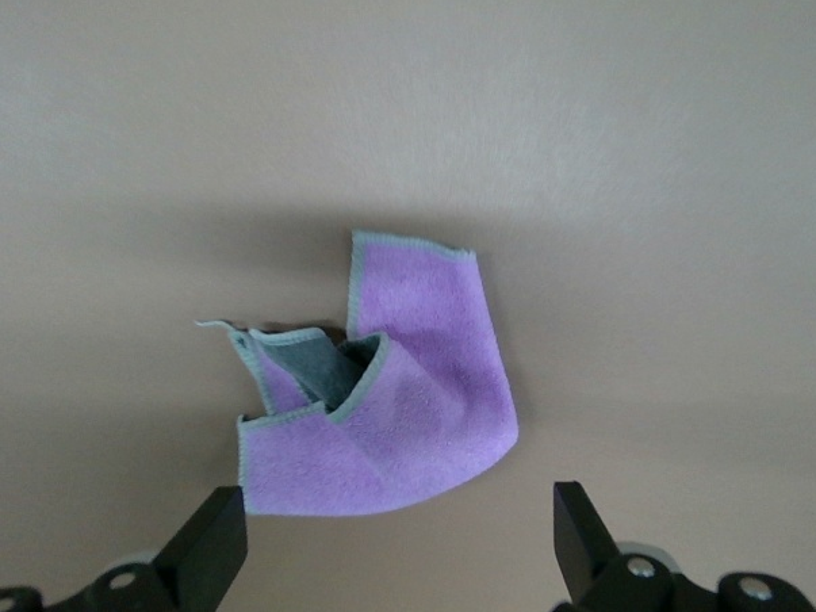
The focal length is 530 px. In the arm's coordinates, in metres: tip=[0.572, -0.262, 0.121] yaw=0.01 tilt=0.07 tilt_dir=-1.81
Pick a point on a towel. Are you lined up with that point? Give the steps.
Towel: at (386, 419)
Spot straight below the gripper: (417, 376)
Gap right in the picture ≈ -0.016 m
Gap up in the picture ≈ -0.020 m
Picture right, in the arm's axes = (cos(yaw), sin(yaw)) = (cos(0.01), sin(0.01)) = (1.000, 0.010)
Picture up, in the arm's axes = (-sin(yaw), cos(yaw)) = (-0.010, 1.000)
Move = gap right * picture right + gap up * picture up = -0.016 * (1.000, 0.010) + (-0.020) * (-0.010, 1.000) = (-0.016, -0.020) m
Goal = tip + move = (0.572, -0.262) + (-0.016, -0.020) = (0.556, -0.282) m
Distance to move = sqrt((-0.016)^2 + (-0.020)^2) = 0.026 m
Lined up (within 0.02 m)? 0.026 >= 0.02, so no
